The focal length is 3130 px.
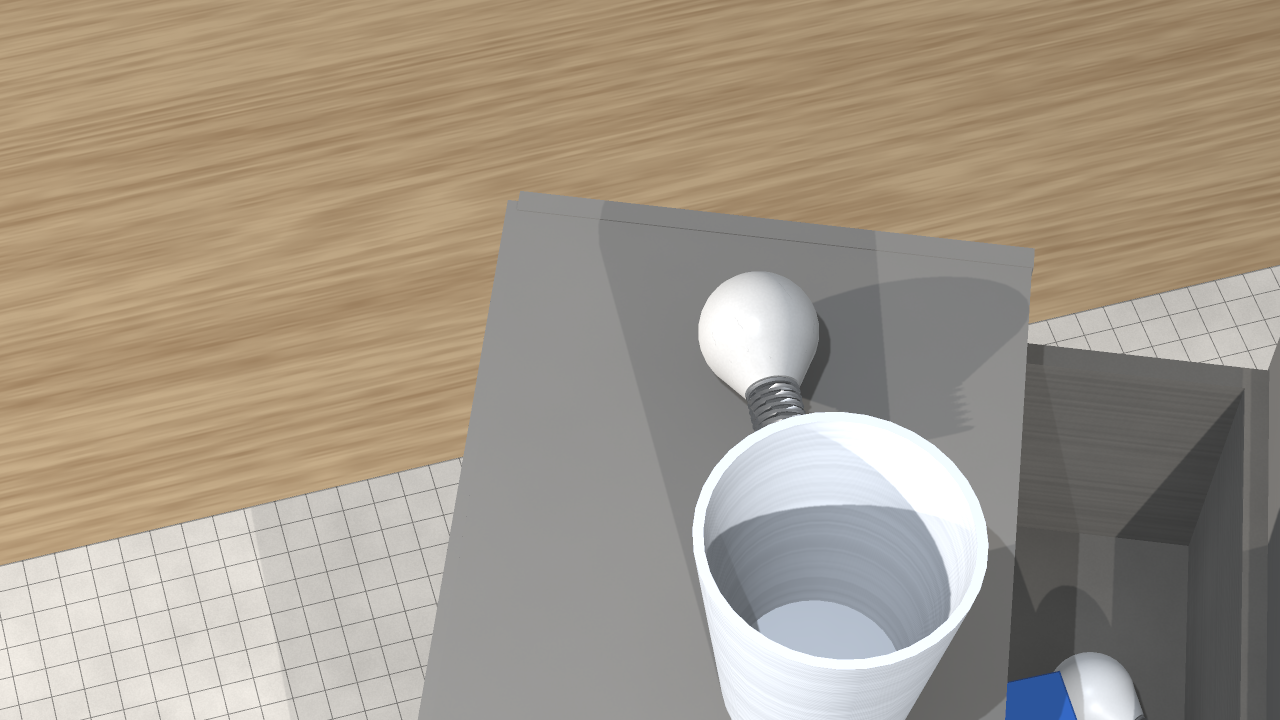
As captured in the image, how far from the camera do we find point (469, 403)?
2484 mm

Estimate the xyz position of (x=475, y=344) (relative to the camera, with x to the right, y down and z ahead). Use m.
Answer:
(-0.132, -0.012, 2.515)

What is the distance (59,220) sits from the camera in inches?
101.15

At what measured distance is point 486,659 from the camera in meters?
0.93

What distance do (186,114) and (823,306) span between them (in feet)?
5.58

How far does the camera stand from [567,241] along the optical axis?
3.311 feet

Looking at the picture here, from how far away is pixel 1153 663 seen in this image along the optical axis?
1089 mm

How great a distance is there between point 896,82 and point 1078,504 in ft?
5.25

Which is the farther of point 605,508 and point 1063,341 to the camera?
point 1063,341

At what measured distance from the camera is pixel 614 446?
0.97m

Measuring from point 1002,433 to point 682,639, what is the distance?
0.408 ft

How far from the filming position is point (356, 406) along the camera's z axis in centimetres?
248.0

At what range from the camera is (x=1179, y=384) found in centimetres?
103.0

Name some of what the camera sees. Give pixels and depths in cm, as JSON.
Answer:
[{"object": "bulb", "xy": [761, 342], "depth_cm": 95.1}]

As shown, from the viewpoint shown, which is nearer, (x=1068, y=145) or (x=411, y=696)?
(x=411, y=696)

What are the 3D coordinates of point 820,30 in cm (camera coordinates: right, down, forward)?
(15.6, -28.4, 270.1)

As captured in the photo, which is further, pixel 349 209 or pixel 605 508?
pixel 349 209

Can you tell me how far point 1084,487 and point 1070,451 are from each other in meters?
0.02
